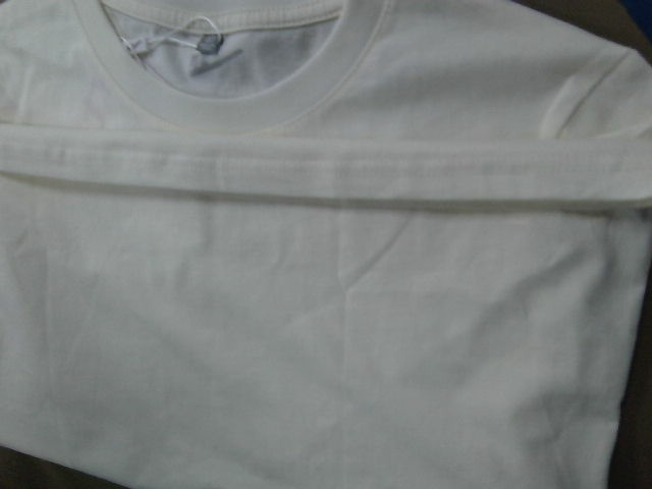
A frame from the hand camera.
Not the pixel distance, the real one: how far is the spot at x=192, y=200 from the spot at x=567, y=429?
around 25.1 centimetres

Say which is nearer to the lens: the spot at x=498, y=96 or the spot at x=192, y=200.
the spot at x=498, y=96

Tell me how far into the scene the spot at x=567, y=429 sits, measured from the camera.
around 25.2 centimetres

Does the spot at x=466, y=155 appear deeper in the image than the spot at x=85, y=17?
nope

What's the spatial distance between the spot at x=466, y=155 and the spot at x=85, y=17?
around 24.6 centimetres

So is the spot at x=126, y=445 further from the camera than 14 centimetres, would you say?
yep

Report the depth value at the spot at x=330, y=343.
around 28.5 centimetres

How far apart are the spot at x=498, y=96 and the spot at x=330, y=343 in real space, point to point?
around 16.6 centimetres

